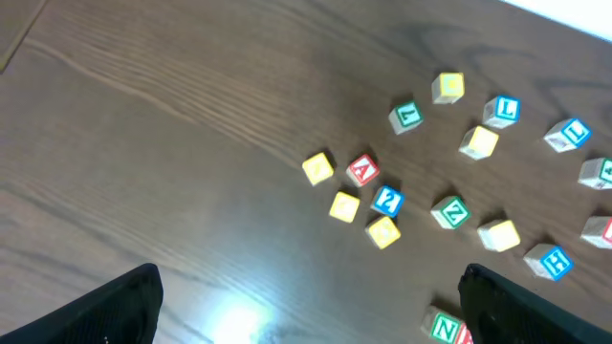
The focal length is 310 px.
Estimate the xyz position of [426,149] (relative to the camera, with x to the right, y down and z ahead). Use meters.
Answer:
(0.161, -0.031, 0.424)

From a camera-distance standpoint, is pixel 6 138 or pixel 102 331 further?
pixel 6 138

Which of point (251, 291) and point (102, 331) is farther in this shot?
point (251, 291)

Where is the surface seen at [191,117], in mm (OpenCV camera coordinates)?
(-163, -77, 434)

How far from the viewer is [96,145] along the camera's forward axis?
16.93 inches

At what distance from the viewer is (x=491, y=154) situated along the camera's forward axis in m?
0.422

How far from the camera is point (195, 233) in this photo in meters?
0.411

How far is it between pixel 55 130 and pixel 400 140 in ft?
1.584

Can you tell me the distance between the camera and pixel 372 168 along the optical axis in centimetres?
39.1

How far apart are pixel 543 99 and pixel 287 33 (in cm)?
37.6

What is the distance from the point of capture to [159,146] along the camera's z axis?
0.429m

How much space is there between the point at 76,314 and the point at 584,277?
0.537 meters

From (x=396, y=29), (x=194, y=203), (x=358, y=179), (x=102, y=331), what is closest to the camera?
(x=102, y=331)

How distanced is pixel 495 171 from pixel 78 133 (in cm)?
58.0

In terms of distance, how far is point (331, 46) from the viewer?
0.447 metres

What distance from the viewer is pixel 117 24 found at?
0.456 metres

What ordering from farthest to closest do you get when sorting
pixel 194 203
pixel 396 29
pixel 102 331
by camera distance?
pixel 396 29
pixel 194 203
pixel 102 331

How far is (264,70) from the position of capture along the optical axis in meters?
0.443

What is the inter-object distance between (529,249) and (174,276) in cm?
46.7

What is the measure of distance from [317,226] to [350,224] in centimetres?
4.3

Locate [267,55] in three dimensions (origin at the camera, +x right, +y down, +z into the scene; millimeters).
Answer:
(-59, -168, 446)

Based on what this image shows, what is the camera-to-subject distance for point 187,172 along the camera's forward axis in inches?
16.64

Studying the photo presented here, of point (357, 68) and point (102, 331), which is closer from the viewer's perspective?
point (102, 331)
